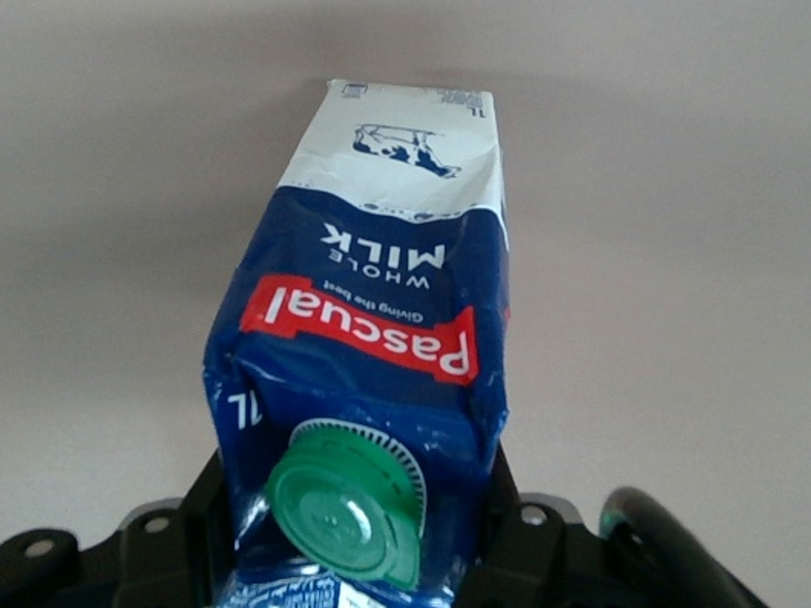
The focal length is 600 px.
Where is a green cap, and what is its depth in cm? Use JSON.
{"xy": [347, 489], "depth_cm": 10.3}
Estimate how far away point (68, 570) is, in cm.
10.4
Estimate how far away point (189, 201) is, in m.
0.354
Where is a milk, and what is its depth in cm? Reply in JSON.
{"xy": [373, 317], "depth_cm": 12.3}
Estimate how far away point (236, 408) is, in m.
0.112
